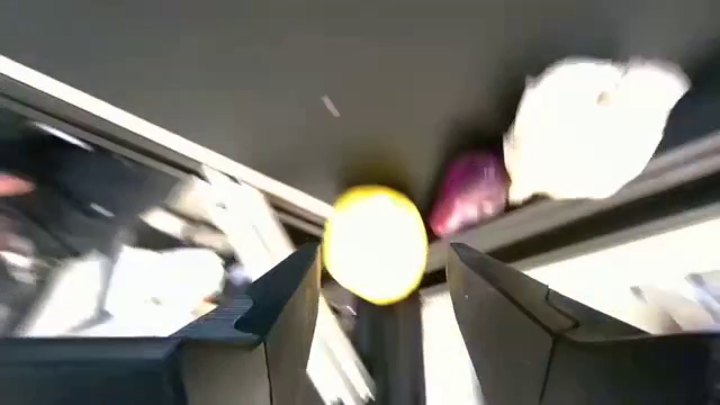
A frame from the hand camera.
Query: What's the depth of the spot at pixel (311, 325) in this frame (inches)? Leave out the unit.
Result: 3.6
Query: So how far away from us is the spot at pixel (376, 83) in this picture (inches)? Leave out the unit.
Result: 5.5
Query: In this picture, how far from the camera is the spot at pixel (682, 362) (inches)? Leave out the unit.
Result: 1.5
